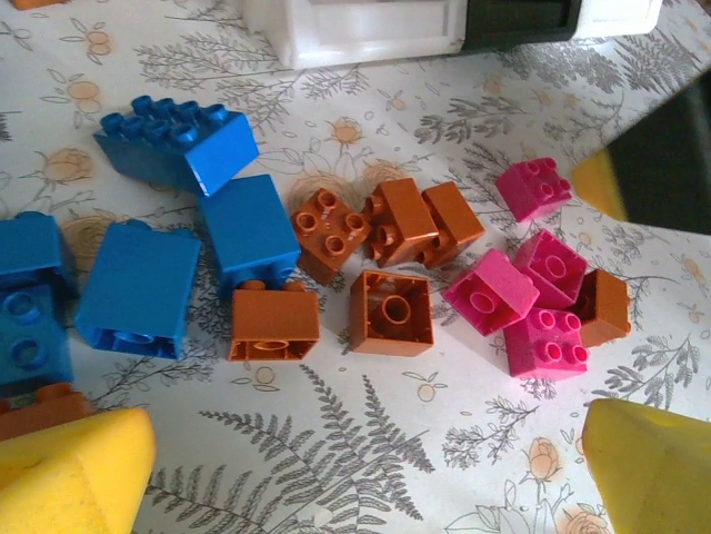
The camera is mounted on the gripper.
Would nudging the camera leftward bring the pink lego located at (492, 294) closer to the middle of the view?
no

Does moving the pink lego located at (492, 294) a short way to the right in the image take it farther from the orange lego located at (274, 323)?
yes

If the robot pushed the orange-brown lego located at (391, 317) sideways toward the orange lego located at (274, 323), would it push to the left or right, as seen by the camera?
left

